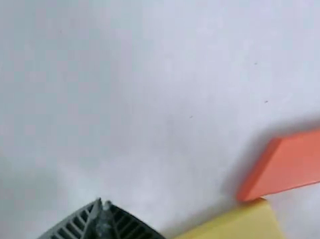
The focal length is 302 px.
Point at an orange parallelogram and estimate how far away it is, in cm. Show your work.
Pixel: (296, 163)
Edge pixels: (279, 135), (292, 188)
Size in the image = sqrt((292 - 279)**2 + (188 - 135)**2) = 55 px
Physical size ~ 2.5 cm
Depth = focal length * physical size / size in the image = 302 * 2.5 / 55 = 13.7 cm
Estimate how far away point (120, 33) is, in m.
0.14
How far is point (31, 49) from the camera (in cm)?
13.9
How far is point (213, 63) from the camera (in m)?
0.14
